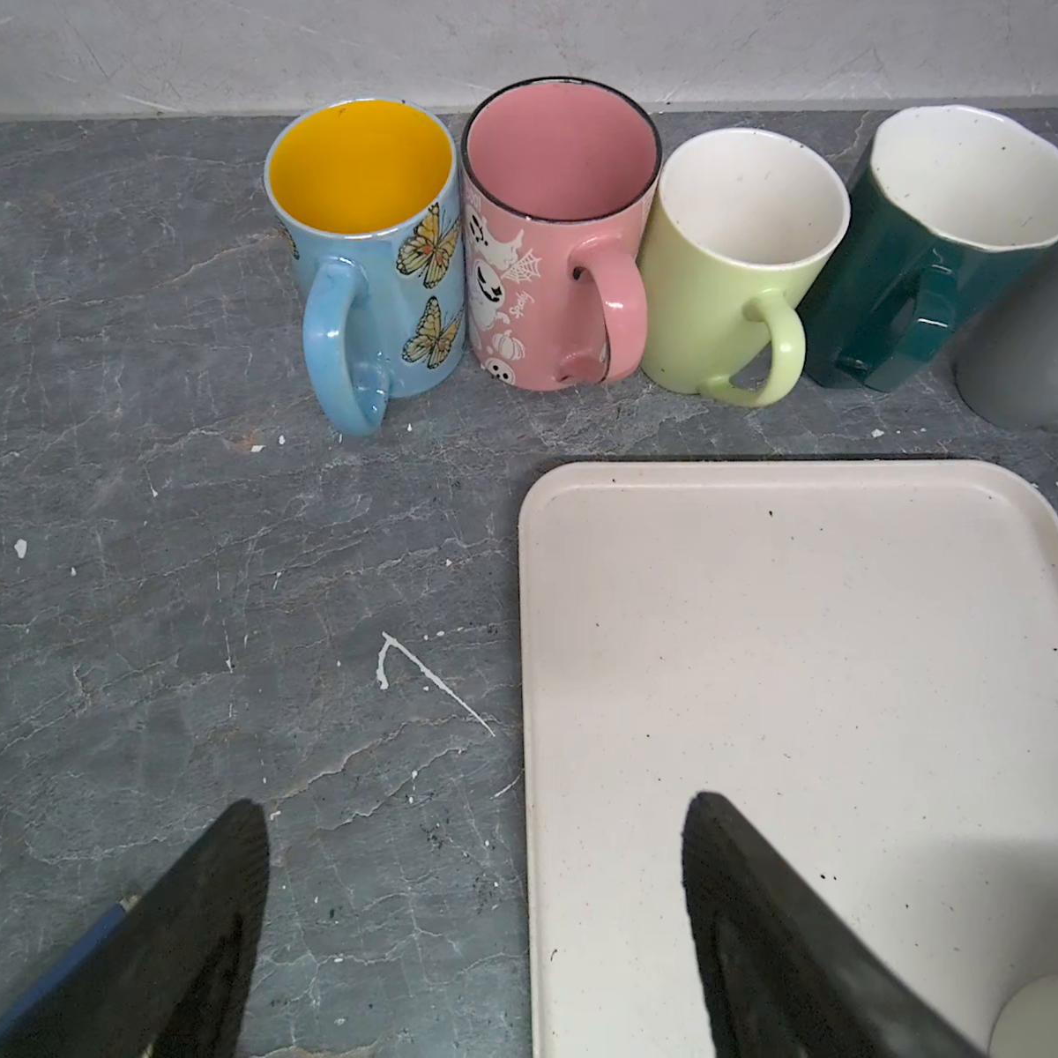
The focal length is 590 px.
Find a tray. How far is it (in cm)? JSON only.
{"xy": [824, 641], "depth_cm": 28.4}
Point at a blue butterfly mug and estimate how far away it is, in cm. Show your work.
Pixel: (361, 170)
Edge pixels: (296, 282), (459, 244)
Size in the image = sqrt((459 - 296)^2 + (282 - 244)^2) = 167 px
True size ≈ 7.6 cm
Distance = focal length * true size / size in the image = 590 * 7.6 / 167 = 26.9 cm
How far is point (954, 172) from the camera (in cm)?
27.6
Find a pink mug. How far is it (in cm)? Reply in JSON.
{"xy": [560, 141], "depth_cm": 28.9}
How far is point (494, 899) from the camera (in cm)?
24.7
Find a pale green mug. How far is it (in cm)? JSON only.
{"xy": [754, 207], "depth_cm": 29.9}
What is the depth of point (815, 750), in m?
0.264
